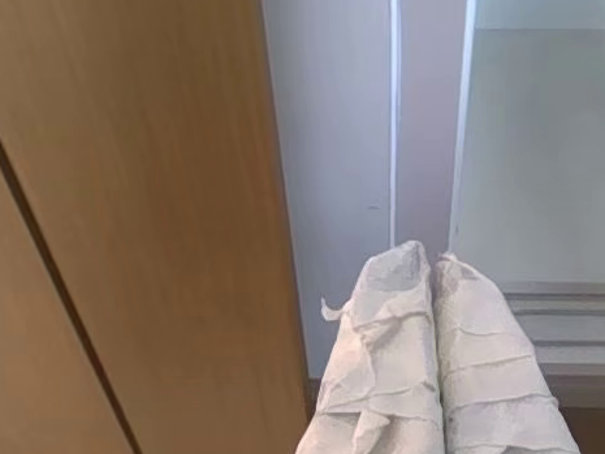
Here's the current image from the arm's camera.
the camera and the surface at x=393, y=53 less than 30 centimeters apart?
no
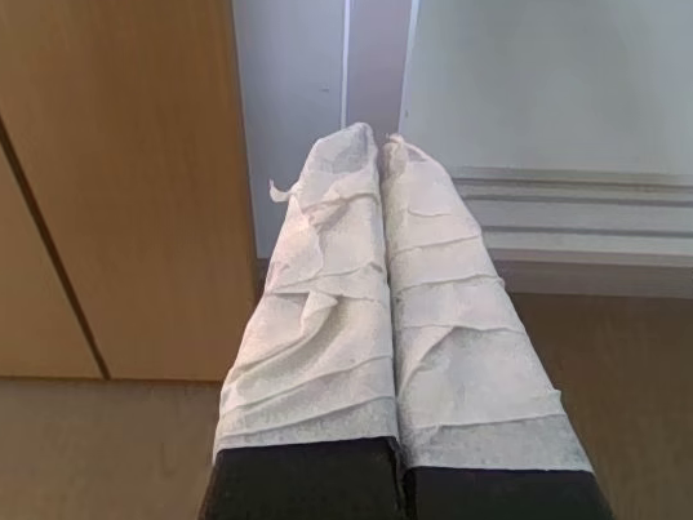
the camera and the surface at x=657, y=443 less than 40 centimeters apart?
no
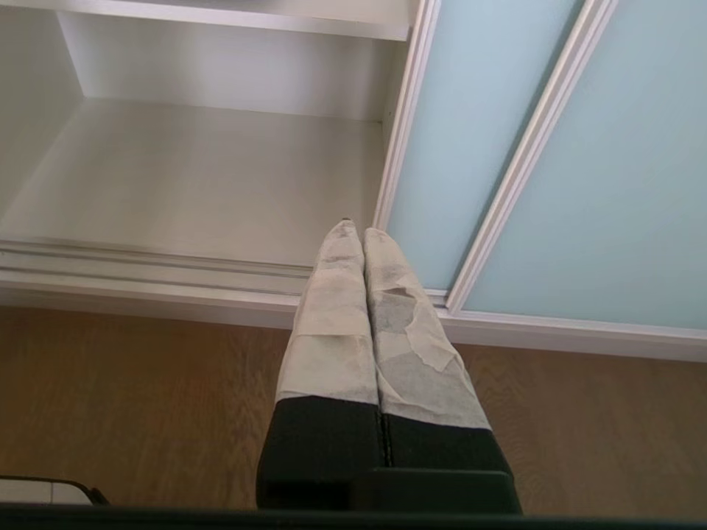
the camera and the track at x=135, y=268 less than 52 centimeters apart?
no
